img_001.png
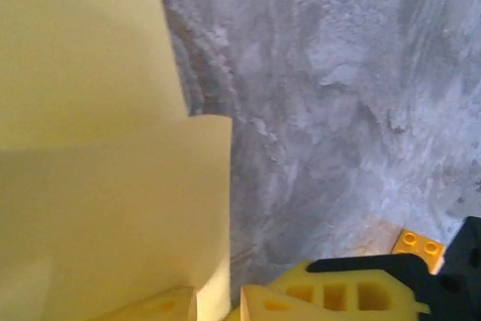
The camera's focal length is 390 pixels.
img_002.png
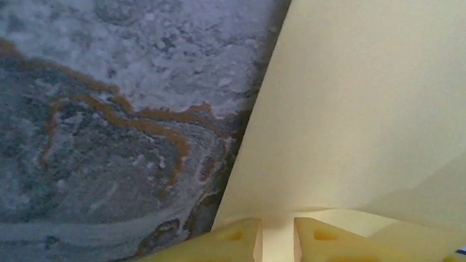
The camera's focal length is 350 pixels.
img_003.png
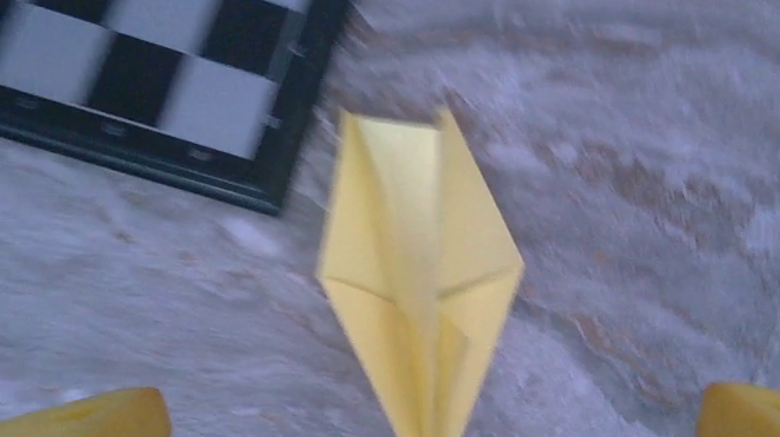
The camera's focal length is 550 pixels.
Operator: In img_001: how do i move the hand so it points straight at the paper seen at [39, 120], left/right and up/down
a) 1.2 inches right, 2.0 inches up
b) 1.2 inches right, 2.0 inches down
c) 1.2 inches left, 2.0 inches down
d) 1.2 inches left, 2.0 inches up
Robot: d)
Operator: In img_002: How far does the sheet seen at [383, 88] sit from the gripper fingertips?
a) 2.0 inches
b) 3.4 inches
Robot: a)
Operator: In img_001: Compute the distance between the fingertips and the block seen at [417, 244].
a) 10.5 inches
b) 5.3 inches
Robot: a)
